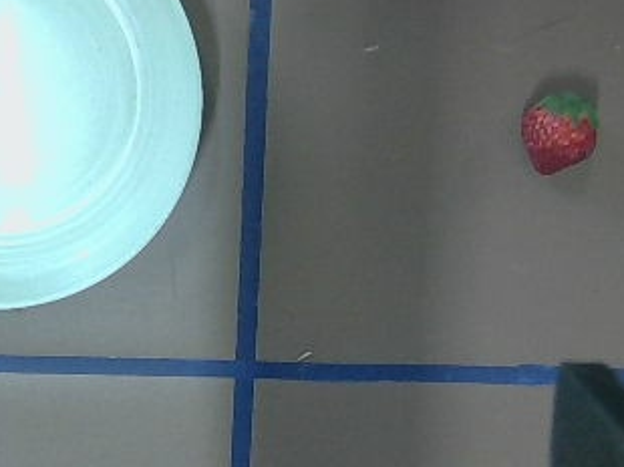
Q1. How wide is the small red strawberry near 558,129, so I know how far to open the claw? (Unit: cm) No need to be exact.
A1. 3 centimeters

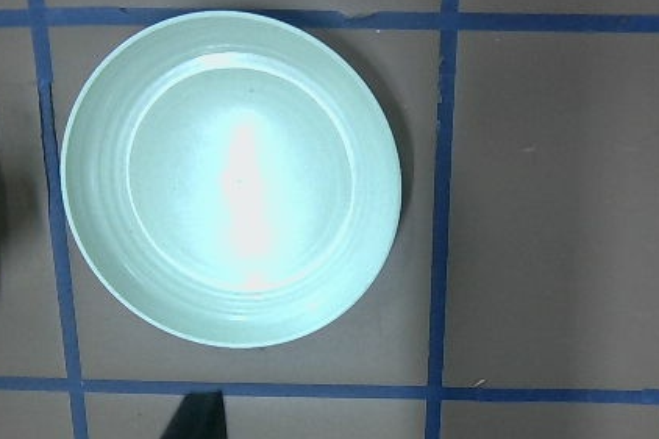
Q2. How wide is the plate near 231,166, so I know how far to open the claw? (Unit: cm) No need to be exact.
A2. 20 centimeters

